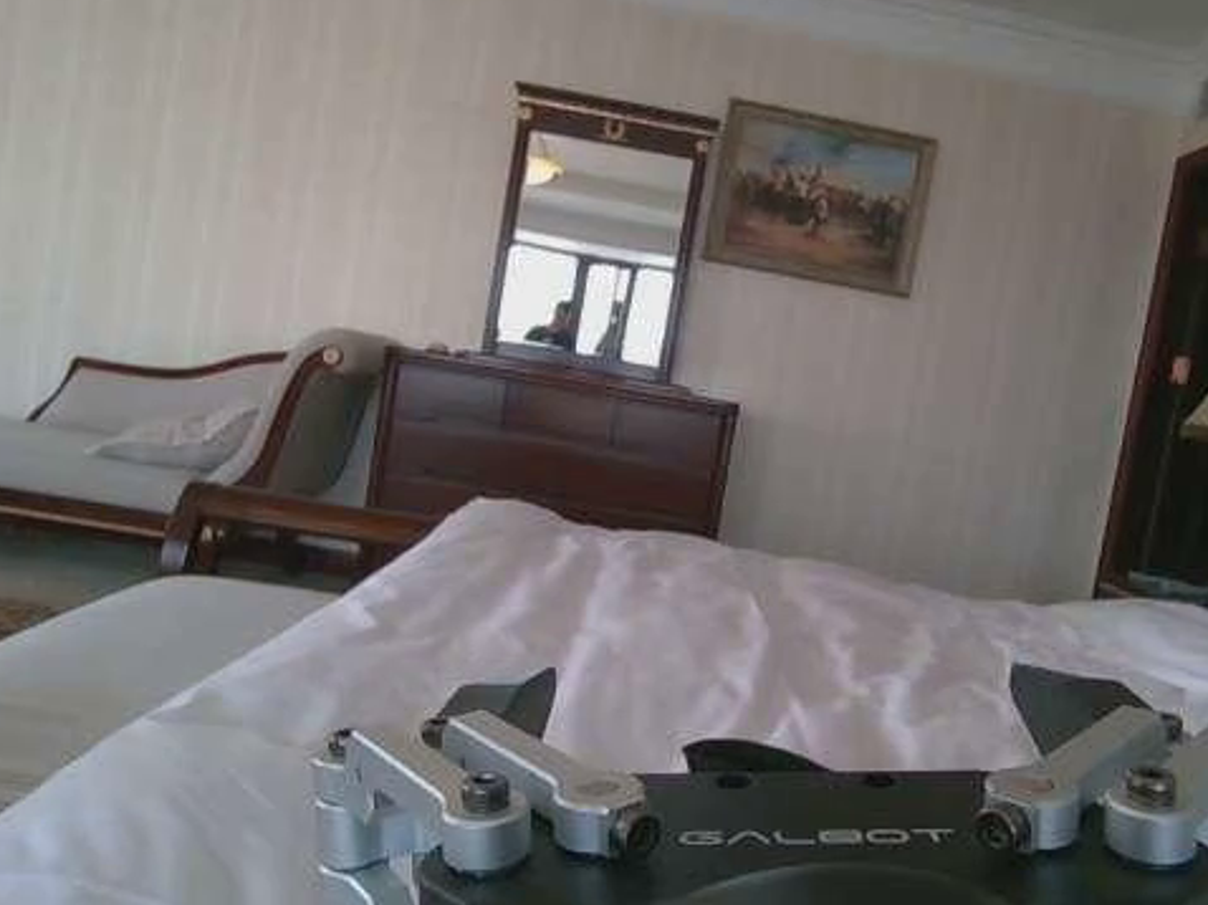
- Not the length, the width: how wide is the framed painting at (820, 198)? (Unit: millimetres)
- 783 millimetres
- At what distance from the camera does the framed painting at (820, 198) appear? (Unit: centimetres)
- 373.9 centimetres
